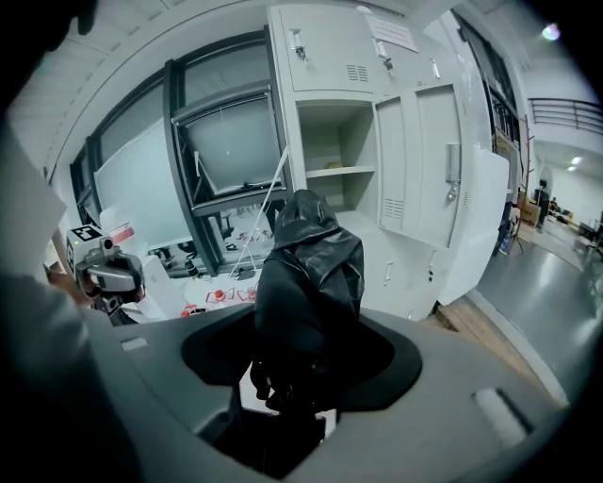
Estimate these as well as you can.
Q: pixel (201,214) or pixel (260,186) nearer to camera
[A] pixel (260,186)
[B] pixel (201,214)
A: B
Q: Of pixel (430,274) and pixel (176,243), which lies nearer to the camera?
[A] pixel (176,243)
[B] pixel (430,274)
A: B
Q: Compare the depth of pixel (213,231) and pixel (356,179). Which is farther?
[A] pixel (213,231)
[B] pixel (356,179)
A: A
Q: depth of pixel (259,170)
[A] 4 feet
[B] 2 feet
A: A
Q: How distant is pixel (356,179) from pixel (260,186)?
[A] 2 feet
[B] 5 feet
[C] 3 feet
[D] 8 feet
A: C
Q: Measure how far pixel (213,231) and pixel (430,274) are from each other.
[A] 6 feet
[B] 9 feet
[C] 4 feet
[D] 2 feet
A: A
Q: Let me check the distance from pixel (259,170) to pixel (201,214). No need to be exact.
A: 2 feet
